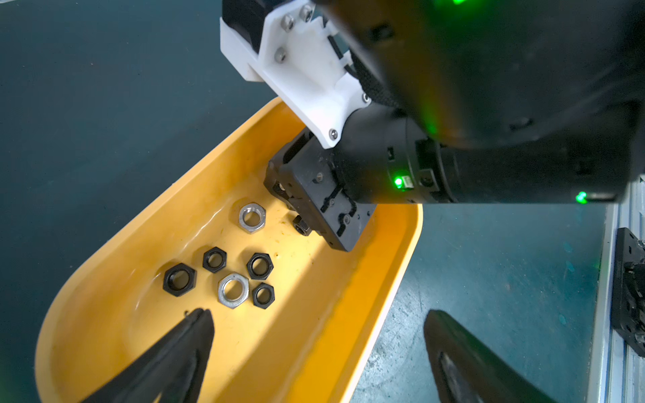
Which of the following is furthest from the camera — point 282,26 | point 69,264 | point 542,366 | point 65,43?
point 542,366

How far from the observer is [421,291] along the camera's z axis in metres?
0.250

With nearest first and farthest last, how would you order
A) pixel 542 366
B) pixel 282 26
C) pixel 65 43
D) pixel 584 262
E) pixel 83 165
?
pixel 282 26, pixel 83 165, pixel 65 43, pixel 542 366, pixel 584 262

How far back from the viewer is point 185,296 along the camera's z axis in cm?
17.8

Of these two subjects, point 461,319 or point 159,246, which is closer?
point 159,246

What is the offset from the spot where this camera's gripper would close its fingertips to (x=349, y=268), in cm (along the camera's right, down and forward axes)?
(3.1, 1.9, 13.2)

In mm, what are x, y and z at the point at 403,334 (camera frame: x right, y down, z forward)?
(86, 133, 229)

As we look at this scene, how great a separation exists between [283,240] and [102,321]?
0.130 meters

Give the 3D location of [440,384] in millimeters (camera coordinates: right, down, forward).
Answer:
(47, 68, 86)

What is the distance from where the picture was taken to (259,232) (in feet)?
0.694

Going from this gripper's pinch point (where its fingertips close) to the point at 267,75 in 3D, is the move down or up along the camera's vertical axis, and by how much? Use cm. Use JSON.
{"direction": "up", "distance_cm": 10.1}

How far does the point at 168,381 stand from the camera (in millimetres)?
68

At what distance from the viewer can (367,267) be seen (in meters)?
0.216

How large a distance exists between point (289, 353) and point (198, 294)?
8.8 centimetres

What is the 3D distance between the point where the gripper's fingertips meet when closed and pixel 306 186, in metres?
0.062

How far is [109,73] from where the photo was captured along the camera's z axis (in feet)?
0.696

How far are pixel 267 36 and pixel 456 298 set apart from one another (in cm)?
30.3

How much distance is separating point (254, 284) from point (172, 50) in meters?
0.241

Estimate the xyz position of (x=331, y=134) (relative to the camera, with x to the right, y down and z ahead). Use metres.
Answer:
(0.006, -0.030, 0.119)

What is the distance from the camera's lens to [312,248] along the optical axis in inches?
8.80

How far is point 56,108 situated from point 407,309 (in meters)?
0.367

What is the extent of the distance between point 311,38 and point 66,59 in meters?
0.247

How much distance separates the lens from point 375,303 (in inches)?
6.84

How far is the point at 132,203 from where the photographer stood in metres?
0.188

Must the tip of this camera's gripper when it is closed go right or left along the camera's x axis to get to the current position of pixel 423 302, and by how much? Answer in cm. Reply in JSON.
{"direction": "right", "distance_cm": 11.4}

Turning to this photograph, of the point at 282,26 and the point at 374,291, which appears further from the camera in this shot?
the point at 374,291

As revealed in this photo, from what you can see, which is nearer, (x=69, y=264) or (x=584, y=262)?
(x=69, y=264)
